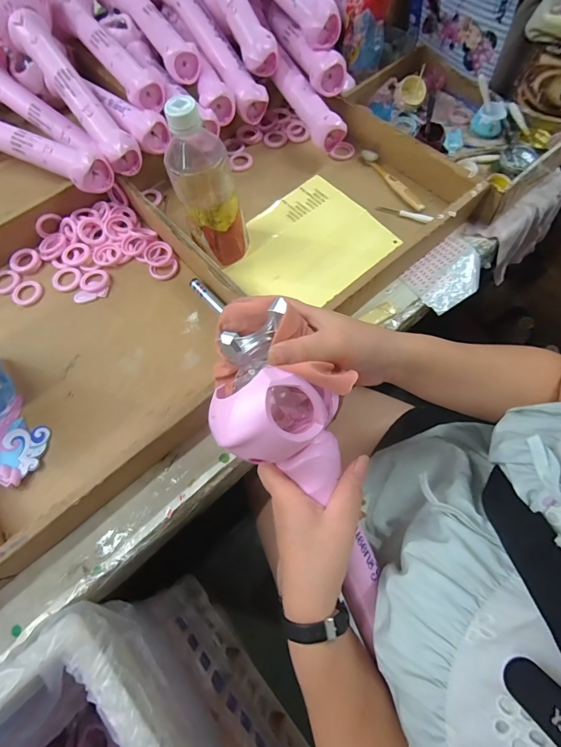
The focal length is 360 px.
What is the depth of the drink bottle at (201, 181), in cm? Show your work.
Endpoints: (171, 98), (236, 262)
Actual size ≈ 19.7 cm
Size in the image = √((236 - 171)² + (262 - 98)²) = 176 px
Depth = focal length × actual size / size in the image = 360 × 19.7 / 176 = 40.3 cm
